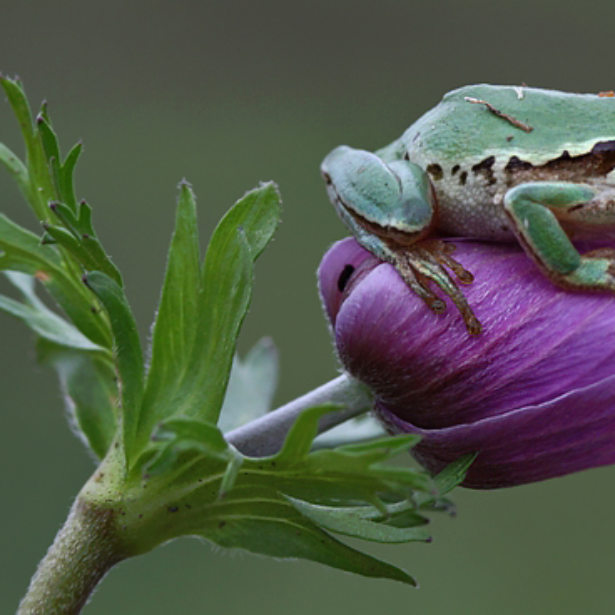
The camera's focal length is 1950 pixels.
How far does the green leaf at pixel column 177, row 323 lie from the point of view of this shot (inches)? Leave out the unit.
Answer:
6.8
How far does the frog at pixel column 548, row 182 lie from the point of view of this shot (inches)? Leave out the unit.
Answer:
7.1
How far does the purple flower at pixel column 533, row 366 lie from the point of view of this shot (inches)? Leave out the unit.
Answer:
7.0
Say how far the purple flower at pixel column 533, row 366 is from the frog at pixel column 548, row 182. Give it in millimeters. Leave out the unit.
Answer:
17
